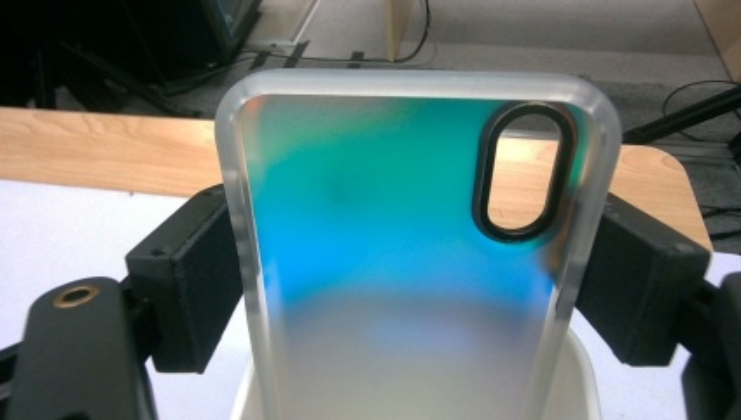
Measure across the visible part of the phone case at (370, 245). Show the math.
Real size: about 7.8 cm
Edges: (238, 245), (591, 245)
Size in the image = 591 - 238 = 353 px
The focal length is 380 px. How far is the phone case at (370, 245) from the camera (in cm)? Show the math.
Depth = focal length * real size / size in the image = 380 * 7.8 / 353 = 8.4 cm
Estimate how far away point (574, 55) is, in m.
1.374
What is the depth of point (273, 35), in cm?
163.5
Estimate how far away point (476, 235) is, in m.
0.084
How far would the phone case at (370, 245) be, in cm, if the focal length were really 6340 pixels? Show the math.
Depth = focal length * real size / size in the image = 6340 * 7.8 / 353 = 140.1 cm
